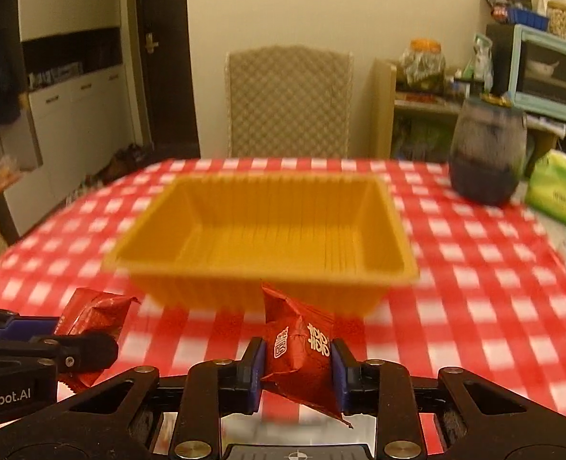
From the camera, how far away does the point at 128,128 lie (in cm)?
298.9

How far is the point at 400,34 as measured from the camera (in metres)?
1.191

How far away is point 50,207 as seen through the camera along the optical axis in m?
2.084

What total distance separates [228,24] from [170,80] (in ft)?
6.437

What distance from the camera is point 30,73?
1.856 metres

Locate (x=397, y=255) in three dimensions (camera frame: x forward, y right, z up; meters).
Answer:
(0.303, 0.100, -0.021)

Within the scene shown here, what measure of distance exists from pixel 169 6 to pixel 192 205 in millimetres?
3044

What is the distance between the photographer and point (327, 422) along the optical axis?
0.208 metres

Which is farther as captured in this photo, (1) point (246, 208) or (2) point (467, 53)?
(2) point (467, 53)

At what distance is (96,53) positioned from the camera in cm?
248.4

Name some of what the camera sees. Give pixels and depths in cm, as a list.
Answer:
- dark jar (487, 160): 47.7 cm
- green tissue pack (561, 189): 46.7 cm
- crumpled red snack packet (298, 351): 12.2 cm
- orange tray (260, 232): 45.9 cm

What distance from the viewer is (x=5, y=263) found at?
414 millimetres

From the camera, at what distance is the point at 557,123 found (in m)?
0.950

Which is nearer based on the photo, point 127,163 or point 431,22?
point 431,22

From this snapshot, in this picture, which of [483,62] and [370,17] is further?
[370,17]

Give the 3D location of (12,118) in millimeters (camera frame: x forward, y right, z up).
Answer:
(1757, -1766, 768)

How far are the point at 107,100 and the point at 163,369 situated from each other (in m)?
2.965

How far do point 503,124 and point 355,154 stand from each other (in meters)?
1.010
